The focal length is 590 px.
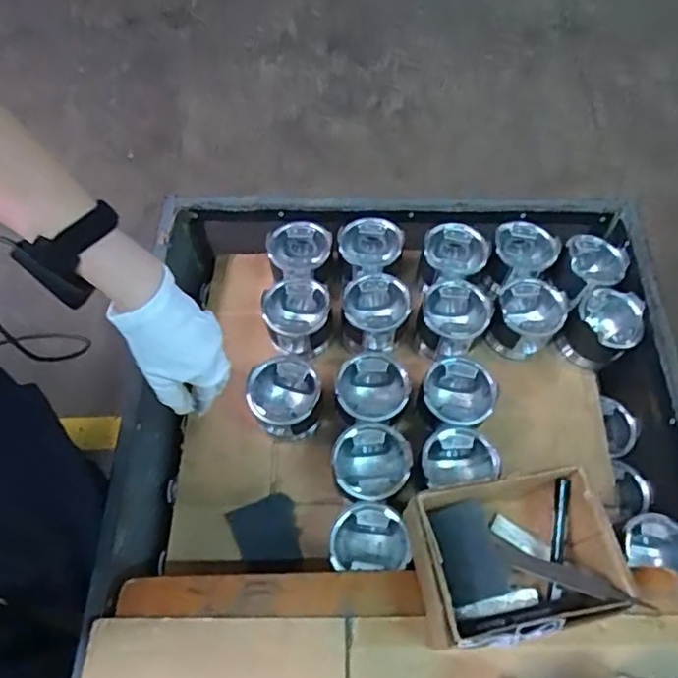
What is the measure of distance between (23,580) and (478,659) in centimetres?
45.5

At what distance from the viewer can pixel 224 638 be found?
64.2cm

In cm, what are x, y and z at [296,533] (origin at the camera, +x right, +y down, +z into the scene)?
(-5.8, 26.4, 80.8)

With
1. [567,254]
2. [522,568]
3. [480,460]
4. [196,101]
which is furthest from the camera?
[196,101]

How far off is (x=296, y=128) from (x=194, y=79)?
1.208 ft

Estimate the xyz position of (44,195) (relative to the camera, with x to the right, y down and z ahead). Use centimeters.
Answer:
(-22.5, -11.0, 45.4)

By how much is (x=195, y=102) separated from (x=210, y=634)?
1634 mm

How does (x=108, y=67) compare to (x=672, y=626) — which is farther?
(x=108, y=67)

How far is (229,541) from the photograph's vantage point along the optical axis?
80.9 centimetres

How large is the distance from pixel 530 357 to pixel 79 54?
1.91 meters

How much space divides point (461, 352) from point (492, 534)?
0.27m

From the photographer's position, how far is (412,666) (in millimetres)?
631

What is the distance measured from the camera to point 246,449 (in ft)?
2.79

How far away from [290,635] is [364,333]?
402mm

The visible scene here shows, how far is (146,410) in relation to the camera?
804 mm

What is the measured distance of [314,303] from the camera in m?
0.90

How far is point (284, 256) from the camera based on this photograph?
93.4cm

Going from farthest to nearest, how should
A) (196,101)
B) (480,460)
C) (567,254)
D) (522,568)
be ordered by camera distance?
1. (196,101)
2. (567,254)
3. (480,460)
4. (522,568)

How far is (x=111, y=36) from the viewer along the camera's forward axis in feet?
6.59

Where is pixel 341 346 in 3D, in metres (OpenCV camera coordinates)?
(0.004, 0.011, 0.916)

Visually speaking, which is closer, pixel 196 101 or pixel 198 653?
pixel 198 653

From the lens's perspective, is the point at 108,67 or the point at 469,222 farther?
the point at 108,67

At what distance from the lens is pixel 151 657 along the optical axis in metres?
0.63
